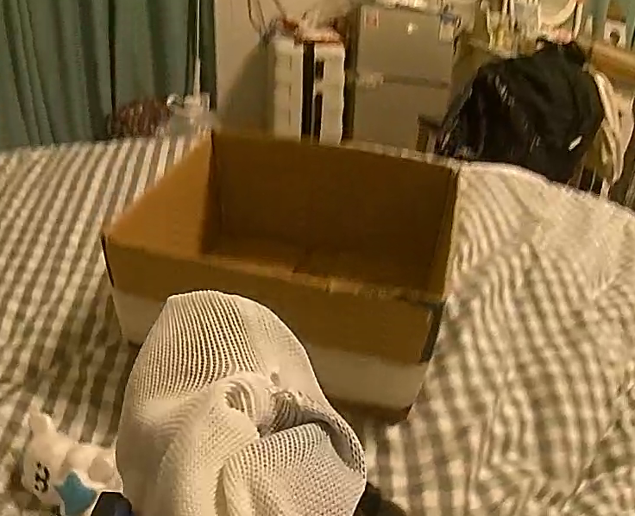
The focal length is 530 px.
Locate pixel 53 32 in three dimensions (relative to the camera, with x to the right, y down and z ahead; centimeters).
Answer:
(-112.4, -109.5, 207.4)

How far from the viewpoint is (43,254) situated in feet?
1.606

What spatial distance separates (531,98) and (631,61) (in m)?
1.180

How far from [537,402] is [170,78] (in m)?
2.358

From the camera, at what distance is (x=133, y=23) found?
2207mm

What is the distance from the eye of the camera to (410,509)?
0.283m

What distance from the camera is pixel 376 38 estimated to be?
1.965 m

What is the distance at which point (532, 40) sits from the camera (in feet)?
7.072

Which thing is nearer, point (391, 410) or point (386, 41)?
point (391, 410)

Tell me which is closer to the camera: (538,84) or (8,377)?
(8,377)

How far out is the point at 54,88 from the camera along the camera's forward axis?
2188 mm

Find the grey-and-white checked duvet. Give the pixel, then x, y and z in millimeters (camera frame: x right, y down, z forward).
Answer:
[575, 413], at (207, 110, 373)

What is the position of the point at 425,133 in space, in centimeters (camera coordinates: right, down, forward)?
(38.5, -44.5, 182.3)

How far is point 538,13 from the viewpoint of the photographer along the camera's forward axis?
7.194ft

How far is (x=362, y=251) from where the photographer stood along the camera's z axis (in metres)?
0.494

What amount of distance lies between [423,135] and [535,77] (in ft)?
1.790

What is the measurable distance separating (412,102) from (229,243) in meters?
1.802

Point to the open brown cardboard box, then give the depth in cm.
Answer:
[298,241], 50.6 cm

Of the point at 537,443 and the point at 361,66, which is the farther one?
the point at 361,66
